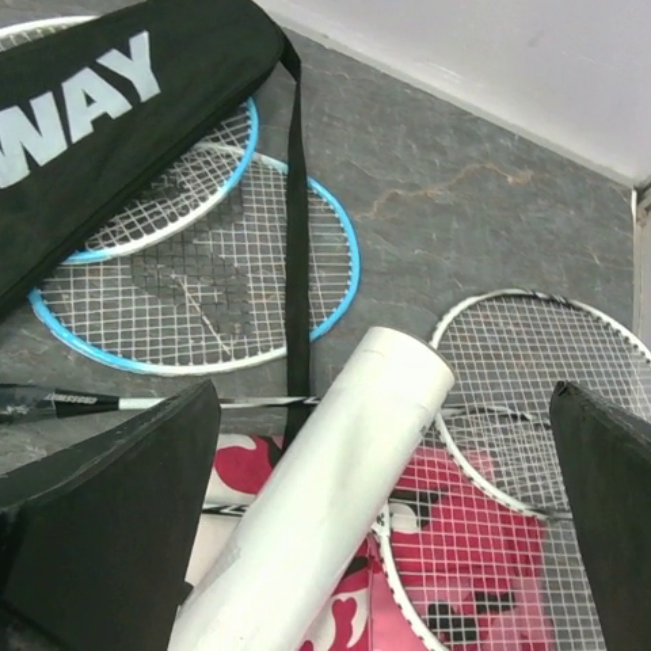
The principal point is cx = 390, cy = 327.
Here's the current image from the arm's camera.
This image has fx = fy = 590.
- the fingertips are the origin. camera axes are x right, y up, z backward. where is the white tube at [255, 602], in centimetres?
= (-6.5, -12.0, -14.0)
